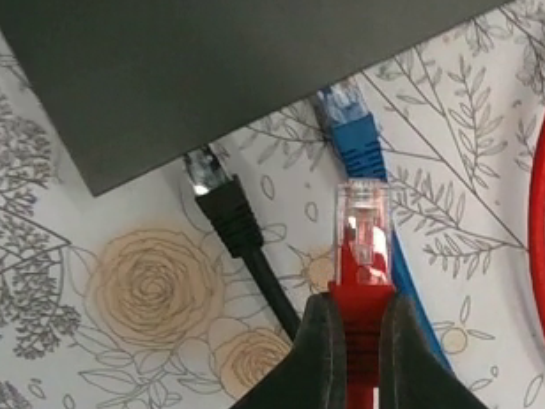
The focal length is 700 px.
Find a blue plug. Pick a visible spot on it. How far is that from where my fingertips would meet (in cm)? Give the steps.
Where the fingertips would meet: at (367, 313), depth ≈ 14.9 cm
Blue plug: at (347, 130), depth ≈ 19.9 cm
Forward = object depth - fingertip depth = 19.9 - 14.9 = 5.0 cm
Right of the fingertips ≈ -0.6 cm
Down from the fingertips ≈ -4.6 cm
Total distance = √(forward² + right² + down²) = √(5.0² + (-0.6)² + (-4.6)²) = 6.8 cm
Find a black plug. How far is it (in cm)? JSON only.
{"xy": [220, 200], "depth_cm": 19.8}
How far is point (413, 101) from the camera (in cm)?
21.5
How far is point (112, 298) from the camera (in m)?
0.214
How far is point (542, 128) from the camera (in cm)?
21.3
